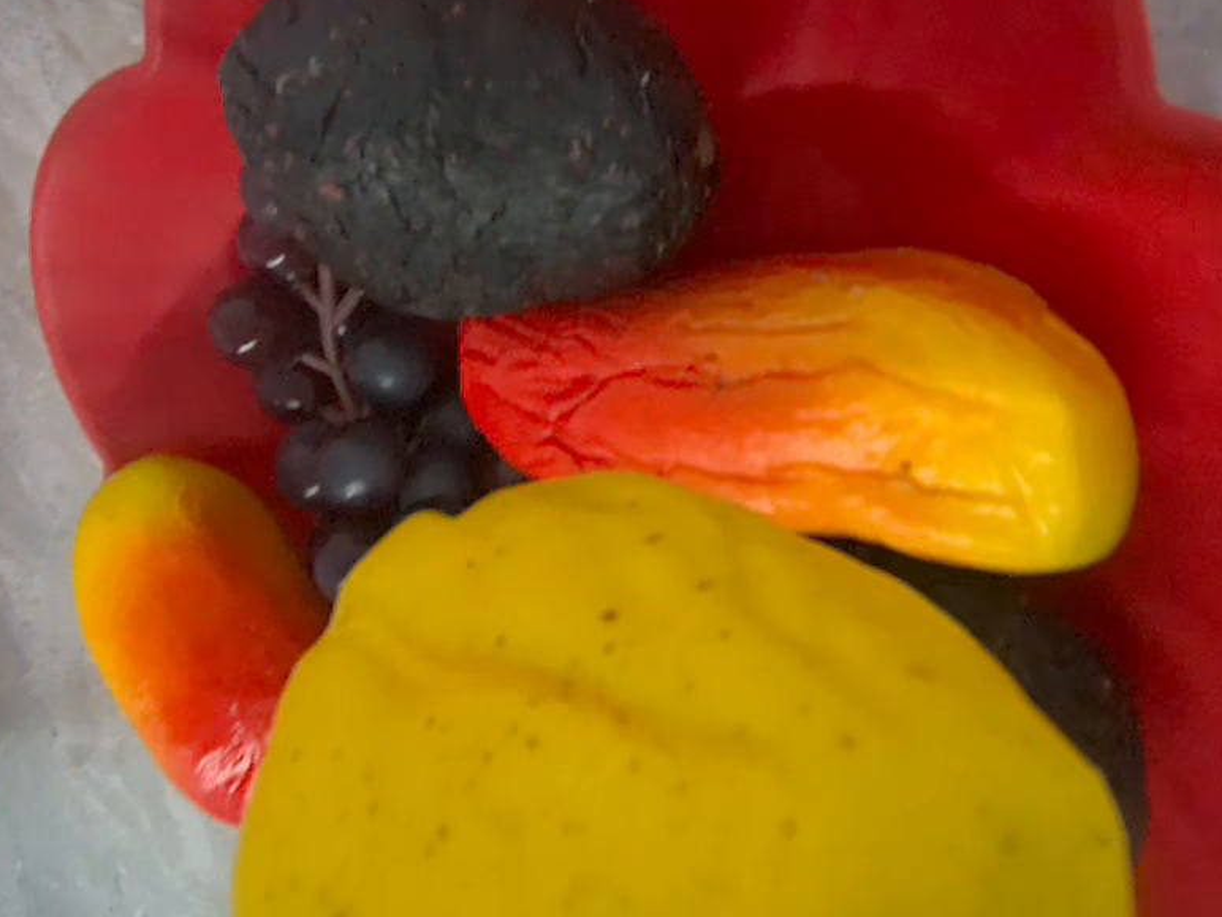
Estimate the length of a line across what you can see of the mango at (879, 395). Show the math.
Real size ≈ 10.5 cm
Opposite edges: (508, 318), (1138, 449)
Size in the image = √((1138 − 508)² + (449 − 318)²) = 643 px
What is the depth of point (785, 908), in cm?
6.4
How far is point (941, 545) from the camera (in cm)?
16.1
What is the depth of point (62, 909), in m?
0.420
